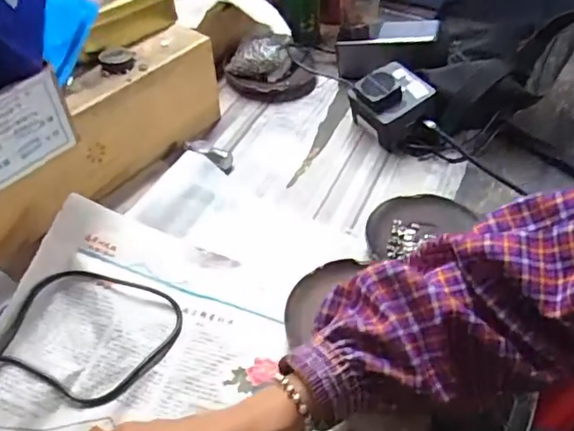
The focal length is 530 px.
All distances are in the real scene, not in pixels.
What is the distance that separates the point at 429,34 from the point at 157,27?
1.032 ft

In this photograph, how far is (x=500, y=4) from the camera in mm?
686

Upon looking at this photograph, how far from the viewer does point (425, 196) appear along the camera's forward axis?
54.7 cm

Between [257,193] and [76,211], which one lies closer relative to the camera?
[76,211]

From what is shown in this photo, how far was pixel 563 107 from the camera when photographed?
0.67m

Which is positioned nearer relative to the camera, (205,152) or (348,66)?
(205,152)

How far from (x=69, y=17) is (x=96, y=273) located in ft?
0.76

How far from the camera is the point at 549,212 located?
0.31 metres

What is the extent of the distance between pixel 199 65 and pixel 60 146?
0.19 metres

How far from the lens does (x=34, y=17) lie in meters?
0.43

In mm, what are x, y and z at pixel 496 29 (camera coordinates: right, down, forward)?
(271, -238, 695)

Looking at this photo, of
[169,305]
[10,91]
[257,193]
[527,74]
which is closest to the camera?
[10,91]

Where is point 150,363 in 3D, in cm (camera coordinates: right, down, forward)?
(-11.0, 12.1, 43.1)

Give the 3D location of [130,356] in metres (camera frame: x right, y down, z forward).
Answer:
(-0.126, 0.114, 0.430)

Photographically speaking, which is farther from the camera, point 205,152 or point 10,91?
point 205,152

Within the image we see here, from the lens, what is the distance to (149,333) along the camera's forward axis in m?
0.45

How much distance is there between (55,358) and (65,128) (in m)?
0.19

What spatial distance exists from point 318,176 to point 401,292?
0.940 ft

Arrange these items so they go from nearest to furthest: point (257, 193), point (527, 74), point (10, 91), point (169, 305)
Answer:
1. point (10, 91)
2. point (169, 305)
3. point (257, 193)
4. point (527, 74)

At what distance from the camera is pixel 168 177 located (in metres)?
0.55

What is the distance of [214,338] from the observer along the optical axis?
1.454 feet

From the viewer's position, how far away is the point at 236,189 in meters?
0.57

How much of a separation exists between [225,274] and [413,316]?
0.21m
